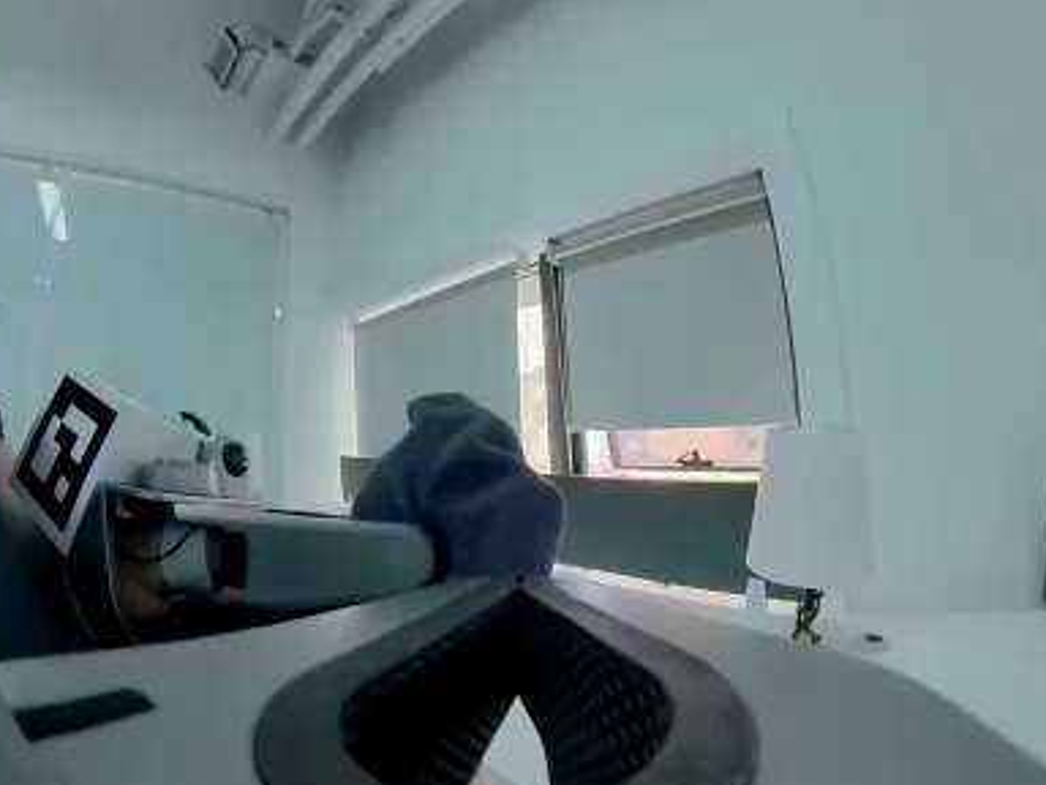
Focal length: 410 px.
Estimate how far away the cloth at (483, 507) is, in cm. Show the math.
Real size ≈ 7.5 cm
Endpoints: (394, 448), (557, 557)
Size in pixels = √((557 - 394)² + (557 - 448)²) = 196 px
Depth = focal length · real size / size in pixels = 410 · 7.5 / 196 = 15.7 cm
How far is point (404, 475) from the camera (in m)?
0.152
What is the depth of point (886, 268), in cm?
65.0
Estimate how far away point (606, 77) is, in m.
1.073
